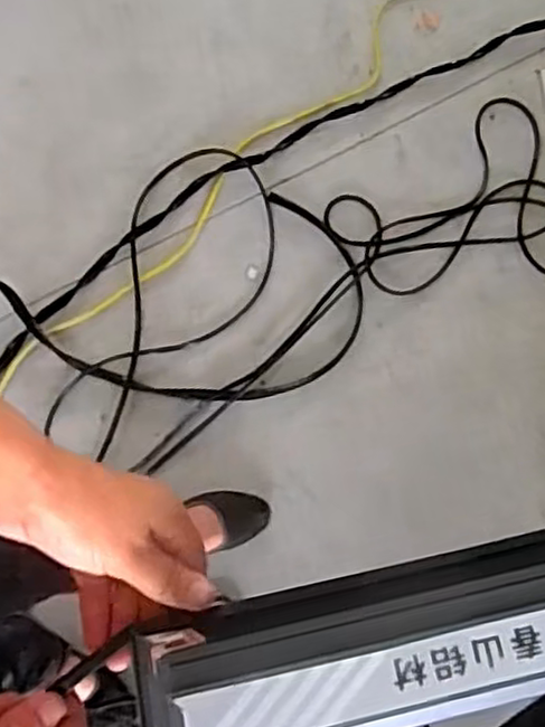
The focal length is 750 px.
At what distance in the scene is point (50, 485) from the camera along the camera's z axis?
1.250 ft

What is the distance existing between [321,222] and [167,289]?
307 mm

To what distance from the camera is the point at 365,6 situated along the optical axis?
151.7 centimetres

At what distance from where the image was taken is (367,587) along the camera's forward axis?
0.42 m

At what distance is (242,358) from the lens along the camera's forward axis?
133.7 cm

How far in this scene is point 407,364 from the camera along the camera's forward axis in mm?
1312

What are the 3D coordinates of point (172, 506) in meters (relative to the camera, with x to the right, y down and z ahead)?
(-0.053, 0.078, 0.429)

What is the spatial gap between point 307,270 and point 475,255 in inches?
12.30

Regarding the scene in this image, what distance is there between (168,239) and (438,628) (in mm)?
1144

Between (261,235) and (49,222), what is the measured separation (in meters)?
0.39

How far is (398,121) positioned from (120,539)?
3.994 ft

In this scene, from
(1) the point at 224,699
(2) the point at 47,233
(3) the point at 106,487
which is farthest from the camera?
(2) the point at 47,233

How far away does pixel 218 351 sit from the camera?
134.8 cm

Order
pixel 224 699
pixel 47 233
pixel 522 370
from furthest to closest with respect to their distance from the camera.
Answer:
pixel 47 233 > pixel 522 370 > pixel 224 699

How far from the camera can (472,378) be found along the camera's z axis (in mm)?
1295

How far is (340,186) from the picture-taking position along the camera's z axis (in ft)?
4.61

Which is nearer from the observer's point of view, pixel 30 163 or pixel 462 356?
pixel 462 356

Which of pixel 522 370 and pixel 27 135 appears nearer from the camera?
pixel 522 370

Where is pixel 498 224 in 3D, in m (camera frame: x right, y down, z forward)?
(0.424, -0.262, 1.357)

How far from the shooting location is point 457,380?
1.29 metres

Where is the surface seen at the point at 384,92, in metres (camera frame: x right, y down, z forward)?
(0.222, -0.536, 1.447)

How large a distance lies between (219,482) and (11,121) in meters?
0.82
